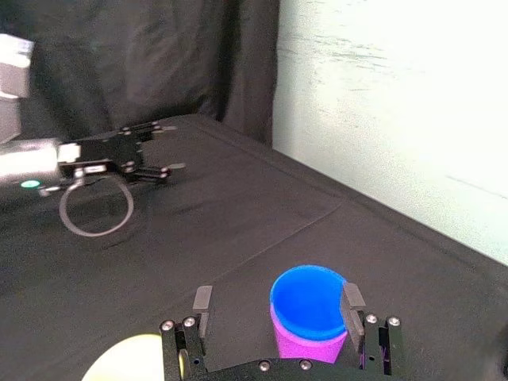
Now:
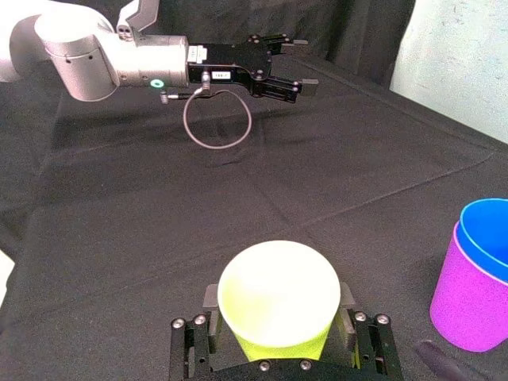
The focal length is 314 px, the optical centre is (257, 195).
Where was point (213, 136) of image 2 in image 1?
[104, 216]
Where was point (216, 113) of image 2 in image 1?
[107, 189]
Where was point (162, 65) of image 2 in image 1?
[32, 168]
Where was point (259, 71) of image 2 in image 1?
[130, 163]
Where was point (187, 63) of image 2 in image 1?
[58, 163]
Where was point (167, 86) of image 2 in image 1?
[41, 184]
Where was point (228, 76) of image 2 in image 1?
[101, 169]
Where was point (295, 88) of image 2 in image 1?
[164, 174]
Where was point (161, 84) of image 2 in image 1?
[34, 184]
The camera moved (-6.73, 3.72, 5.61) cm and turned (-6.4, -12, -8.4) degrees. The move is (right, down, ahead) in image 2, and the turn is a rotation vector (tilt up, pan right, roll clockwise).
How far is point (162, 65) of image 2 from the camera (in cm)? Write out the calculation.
Match in image 1: (32, 168)
Lens distortion: small
Corrected for the turn = (32, 168) rotated by (6.4, 12, 8.4) degrees = (124, 112)
Shift in y = 112 - 65 = 47 px
Pixels from centre = 112 - 195 = -83 px
Depth = (focal length * move down - pixels from centre * move ahead) / shift = (314 * 3.72 - (-83) * 5.61) / 47 = (1168.08 - (-465.63)) / 47 = 1633.71 / 47 = 34.8 cm
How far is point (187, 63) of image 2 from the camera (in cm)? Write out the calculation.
Match in image 1: (58, 163)
Lens distortion: small
Corrected for the turn = (58, 163) rotated by (6.4, 12, 8.4) degrees = (146, 110)
Shift in y = 110 - 63 = 47 px
Pixels from centre = 110 - 195 = -85 px
Depth = (focal length * move down - pixels from centre * move ahead) / shift = (314 * 3.72 - (-85) * 5.61) / 47 = (1168.08 - (-476.85)) / 47 = 1644.93 / 47 = 35.0 cm
